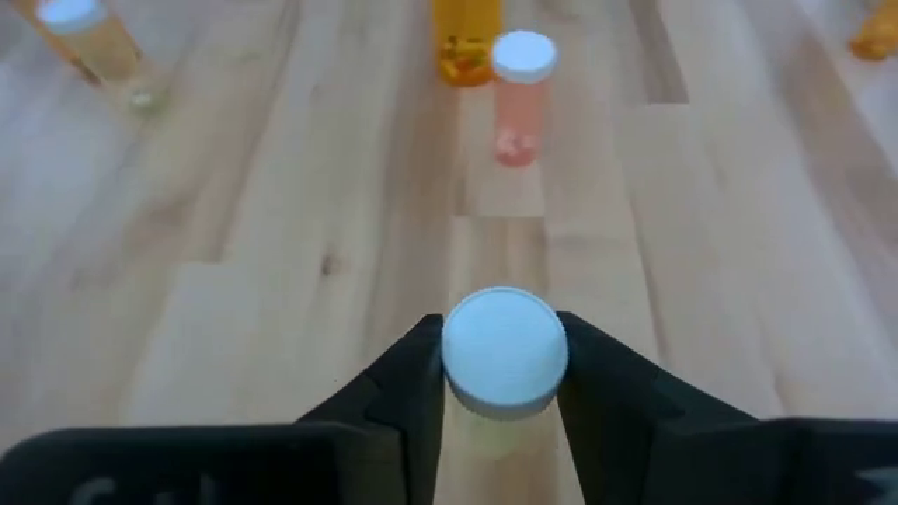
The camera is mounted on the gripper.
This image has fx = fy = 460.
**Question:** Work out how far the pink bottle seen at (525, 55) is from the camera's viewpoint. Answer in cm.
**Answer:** 18.9 centimetres.

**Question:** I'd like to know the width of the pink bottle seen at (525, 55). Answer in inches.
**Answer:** 0.9 inches.

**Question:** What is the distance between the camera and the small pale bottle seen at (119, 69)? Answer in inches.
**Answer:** 9.9 inches.

